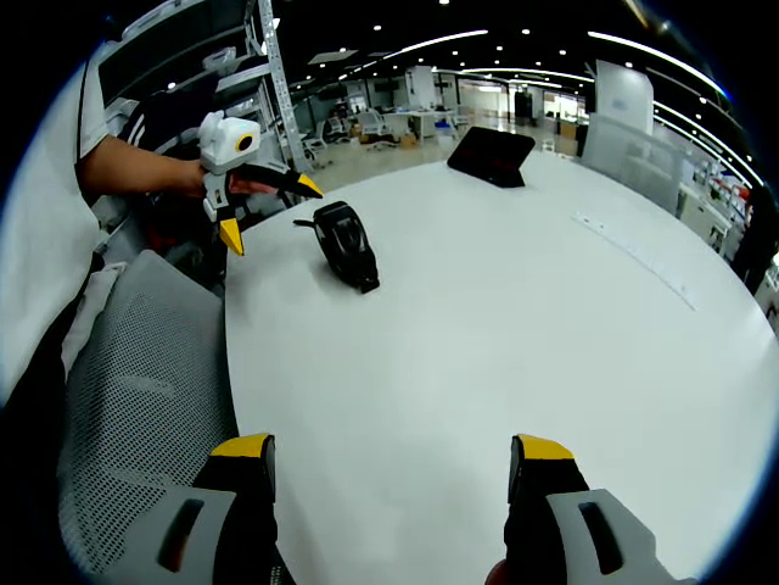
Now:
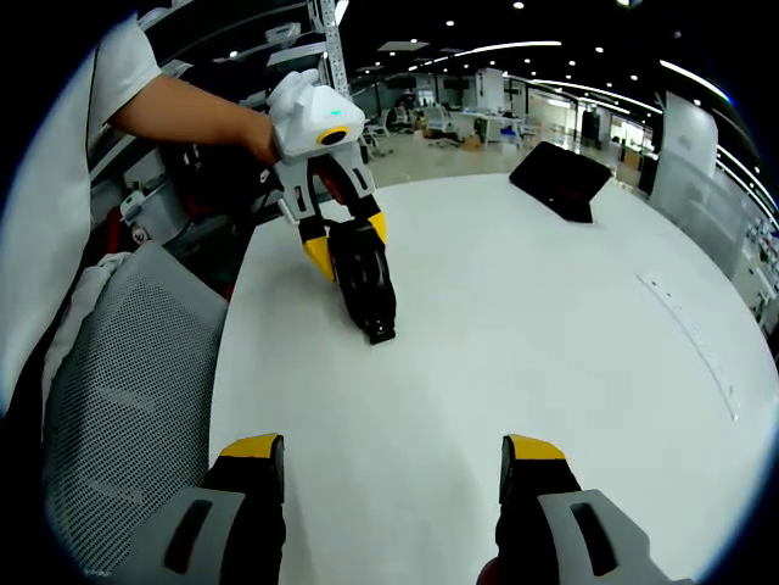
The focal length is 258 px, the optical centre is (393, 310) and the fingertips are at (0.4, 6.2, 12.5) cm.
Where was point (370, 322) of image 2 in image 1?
[359, 278]
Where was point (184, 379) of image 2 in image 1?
[198, 363]
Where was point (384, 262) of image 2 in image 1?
[362, 230]
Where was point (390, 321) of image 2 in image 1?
[374, 274]
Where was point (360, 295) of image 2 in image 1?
[348, 258]
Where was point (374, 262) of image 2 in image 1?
[356, 229]
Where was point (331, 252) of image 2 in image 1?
[319, 229]
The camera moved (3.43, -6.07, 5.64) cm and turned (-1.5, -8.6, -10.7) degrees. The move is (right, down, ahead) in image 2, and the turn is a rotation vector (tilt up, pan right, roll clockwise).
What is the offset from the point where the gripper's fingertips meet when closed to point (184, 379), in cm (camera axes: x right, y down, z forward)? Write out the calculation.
Match in image 1: (198, 363)
Lens distortion: too large to triangulate
Depth by eye ≈ 20.5 cm
Right of the camera ≈ -22.7 cm
Down from the camera ≈ 7.5 cm
From the fingertips = (right, down, depth) - fingertips = (-22.7, 7.5, 20.5) - (0.4, 6.2, 12.5) = (-23.1, 1.3, 8.0) cm
Between the fingers? no
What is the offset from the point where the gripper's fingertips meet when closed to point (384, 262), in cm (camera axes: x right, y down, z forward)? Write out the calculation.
Match in image 1: (362, 230)
Lens distortion: too large to triangulate
Depth by eye ≈ 22.2 cm
Right of the camera = (x - centre x) · depth / focal length = (384 - 393) · 22.2 / 258 = -0.8 cm
Down from the camera = (y - centre y) · depth / focal length = (262 - 310) · 22.2 / 258 = -4.1 cm
From the fingertips = (right, down, depth) - fingertips = (-0.8, -4.1, 22.2) - (0.4, 6.2, 12.5) = (-1.2, -10.3, 9.7) cm
Between the fingers? no
